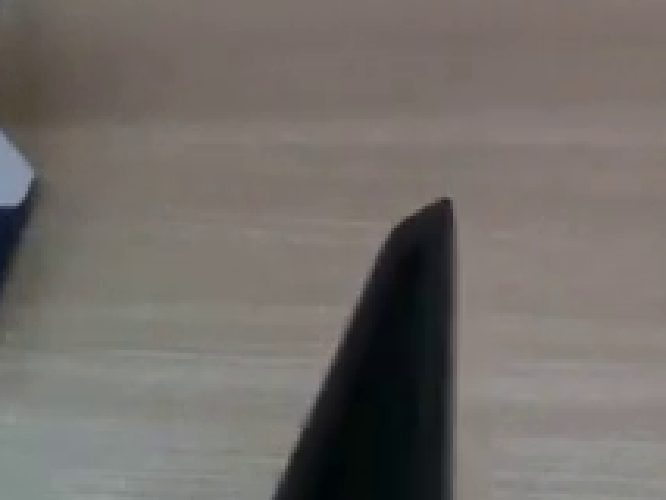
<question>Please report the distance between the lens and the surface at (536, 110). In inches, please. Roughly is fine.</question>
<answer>20 inches.</answer>
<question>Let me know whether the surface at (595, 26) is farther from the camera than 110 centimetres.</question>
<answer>No.</answer>
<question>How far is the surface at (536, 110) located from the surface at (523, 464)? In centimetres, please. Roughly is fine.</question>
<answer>19 centimetres.</answer>
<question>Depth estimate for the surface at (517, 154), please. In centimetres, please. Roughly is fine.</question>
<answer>49 centimetres.</answer>
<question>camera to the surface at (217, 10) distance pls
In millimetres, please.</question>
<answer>585 millimetres.</answer>
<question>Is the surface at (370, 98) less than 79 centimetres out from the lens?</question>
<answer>Yes.</answer>
